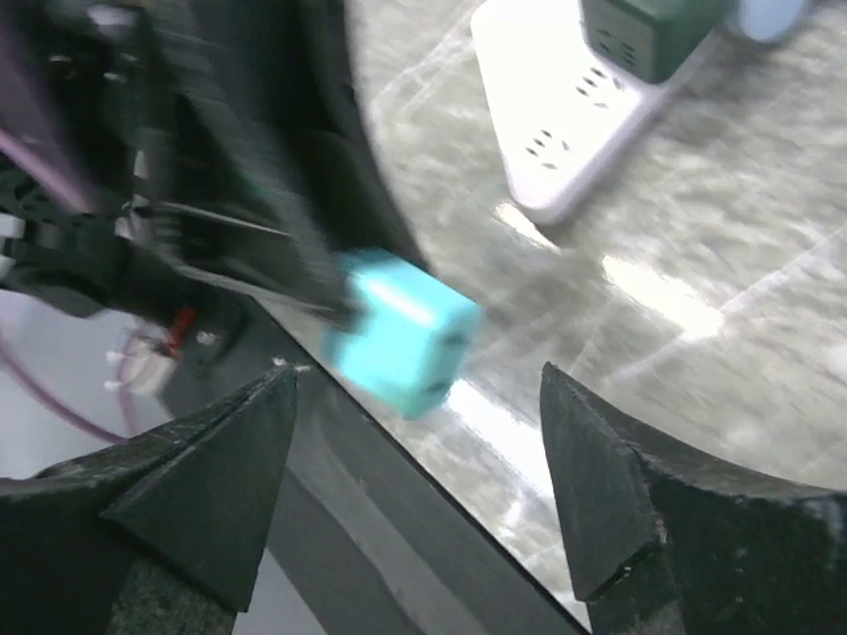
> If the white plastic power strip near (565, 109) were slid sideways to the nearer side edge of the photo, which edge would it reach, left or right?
right
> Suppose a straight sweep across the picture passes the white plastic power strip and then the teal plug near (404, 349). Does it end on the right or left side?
left
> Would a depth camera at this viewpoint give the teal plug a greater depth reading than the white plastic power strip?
no
